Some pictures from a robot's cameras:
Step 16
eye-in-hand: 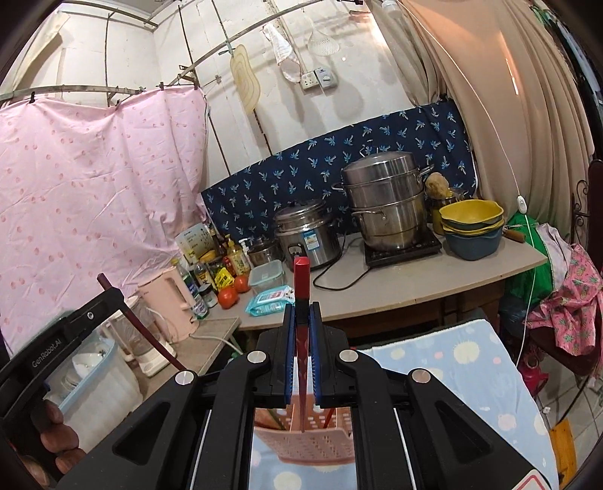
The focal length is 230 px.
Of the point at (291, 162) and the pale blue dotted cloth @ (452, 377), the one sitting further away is the point at (291, 162).
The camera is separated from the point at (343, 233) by 120.3 centimetres.
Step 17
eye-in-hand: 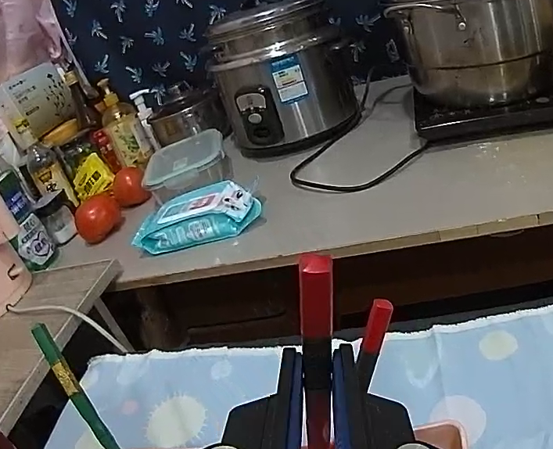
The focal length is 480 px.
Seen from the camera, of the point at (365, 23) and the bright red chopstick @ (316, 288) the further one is the point at (365, 23).
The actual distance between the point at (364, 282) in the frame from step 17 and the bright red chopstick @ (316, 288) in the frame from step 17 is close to 59.9 centimetres.
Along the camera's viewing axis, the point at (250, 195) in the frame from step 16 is 119.6 centimetres out.
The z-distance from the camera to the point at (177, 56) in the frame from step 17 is 113.2 centimetres.
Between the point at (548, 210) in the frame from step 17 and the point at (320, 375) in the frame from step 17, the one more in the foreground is the point at (320, 375) in the frame from step 17.
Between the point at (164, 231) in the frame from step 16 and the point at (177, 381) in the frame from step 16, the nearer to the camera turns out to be the point at (177, 381) in the frame from step 16.
